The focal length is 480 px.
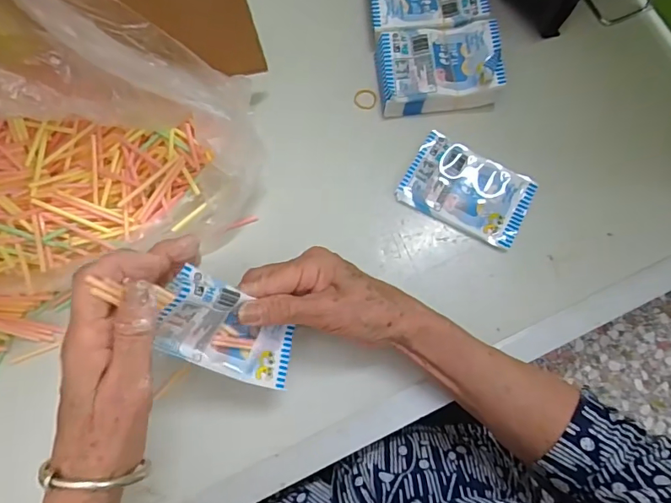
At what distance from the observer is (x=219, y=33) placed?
1.163 ft

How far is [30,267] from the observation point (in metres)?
0.388

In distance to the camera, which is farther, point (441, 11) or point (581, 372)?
point (581, 372)

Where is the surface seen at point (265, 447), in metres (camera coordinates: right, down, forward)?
(-0.054, 0.154, 0.378)

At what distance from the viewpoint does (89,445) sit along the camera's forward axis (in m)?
0.249

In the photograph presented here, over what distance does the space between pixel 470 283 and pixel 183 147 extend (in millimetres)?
272

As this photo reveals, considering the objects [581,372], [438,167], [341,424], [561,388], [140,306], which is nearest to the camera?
[140,306]

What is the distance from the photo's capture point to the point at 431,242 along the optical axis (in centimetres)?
41.2

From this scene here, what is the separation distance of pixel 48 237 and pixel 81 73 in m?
0.137

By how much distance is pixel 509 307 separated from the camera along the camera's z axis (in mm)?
395

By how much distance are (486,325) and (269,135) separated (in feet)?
0.875

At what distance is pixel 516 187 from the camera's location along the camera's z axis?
411 mm

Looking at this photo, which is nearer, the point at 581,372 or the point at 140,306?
the point at 140,306

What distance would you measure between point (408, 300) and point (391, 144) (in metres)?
0.165

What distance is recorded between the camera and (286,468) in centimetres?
36.9

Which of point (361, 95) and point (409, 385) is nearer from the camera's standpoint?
point (409, 385)

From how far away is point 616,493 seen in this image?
30.2 cm

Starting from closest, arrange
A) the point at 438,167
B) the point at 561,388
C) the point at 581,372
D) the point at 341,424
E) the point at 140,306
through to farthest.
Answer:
the point at 140,306
the point at 561,388
the point at 341,424
the point at 438,167
the point at 581,372

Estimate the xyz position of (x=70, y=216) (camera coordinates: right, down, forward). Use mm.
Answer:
(-214, -28, 398)

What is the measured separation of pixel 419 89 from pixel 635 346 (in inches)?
35.08

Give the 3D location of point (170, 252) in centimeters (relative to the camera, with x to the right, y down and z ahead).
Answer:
(-10.4, 0.1, 30.7)

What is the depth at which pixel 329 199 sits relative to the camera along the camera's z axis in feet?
1.494

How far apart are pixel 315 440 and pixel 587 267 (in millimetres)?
267
